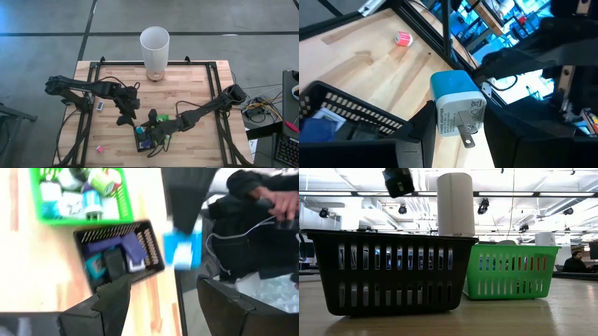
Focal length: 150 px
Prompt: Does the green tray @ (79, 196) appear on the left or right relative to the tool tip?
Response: left

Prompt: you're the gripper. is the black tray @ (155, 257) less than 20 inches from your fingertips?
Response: yes

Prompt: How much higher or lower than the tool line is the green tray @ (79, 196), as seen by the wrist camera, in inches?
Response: 2.4 inches up

